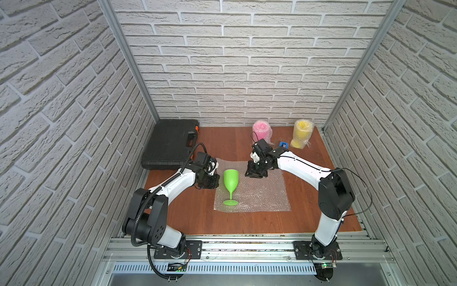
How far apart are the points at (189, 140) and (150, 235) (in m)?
0.72
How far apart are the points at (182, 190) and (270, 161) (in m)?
0.33
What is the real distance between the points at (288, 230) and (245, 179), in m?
0.32
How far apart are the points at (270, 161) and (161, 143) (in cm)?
70.0
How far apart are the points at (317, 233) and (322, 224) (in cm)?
7.8
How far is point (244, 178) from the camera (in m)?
0.97
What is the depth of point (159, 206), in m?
0.44
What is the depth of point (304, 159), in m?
0.60
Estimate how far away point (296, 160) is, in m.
0.60
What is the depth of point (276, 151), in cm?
66.7
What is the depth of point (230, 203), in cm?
86.0
